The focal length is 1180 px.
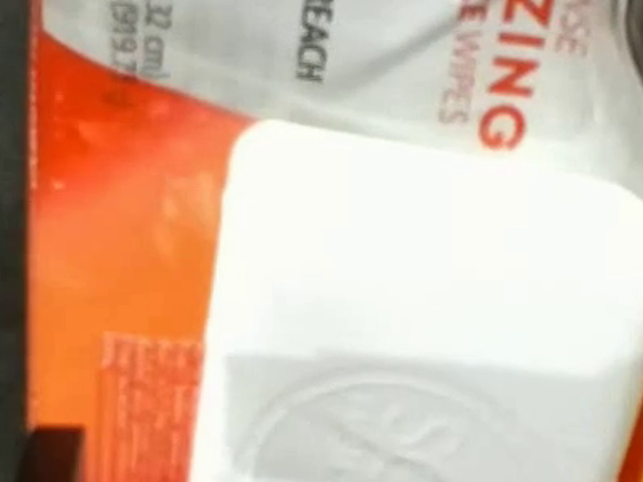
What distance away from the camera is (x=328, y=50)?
0.528 ft

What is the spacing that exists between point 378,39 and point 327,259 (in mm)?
31

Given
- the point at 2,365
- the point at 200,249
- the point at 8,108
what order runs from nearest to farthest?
the point at 200,249, the point at 8,108, the point at 2,365

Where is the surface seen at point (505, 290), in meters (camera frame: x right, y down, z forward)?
(0.025, 0.007, 0.164)

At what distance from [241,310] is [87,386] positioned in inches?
1.27

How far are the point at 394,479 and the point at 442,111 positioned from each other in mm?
55

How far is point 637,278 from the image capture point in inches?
6.31

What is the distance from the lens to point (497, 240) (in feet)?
0.54

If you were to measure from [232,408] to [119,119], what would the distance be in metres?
0.05

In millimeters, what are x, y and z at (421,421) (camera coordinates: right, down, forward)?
(14, 26, 172)

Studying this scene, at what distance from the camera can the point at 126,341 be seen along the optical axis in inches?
7.17

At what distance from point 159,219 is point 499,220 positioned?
49mm

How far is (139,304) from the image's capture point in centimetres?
18.0

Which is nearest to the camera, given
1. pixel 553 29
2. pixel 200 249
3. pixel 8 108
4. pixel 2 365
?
pixel 553 29

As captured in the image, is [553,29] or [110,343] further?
[110,343]

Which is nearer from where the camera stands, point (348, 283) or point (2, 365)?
point (348, 283)

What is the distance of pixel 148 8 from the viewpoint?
0.16m

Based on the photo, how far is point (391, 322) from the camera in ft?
0.55

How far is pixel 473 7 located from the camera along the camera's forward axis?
0.16 m

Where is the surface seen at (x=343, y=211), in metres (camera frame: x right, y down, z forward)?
(0.003, -0.004, 0.167)

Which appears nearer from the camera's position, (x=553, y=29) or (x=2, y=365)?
(x=553, y=29)

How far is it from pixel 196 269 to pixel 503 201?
46mm

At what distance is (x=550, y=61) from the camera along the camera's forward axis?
0.16m
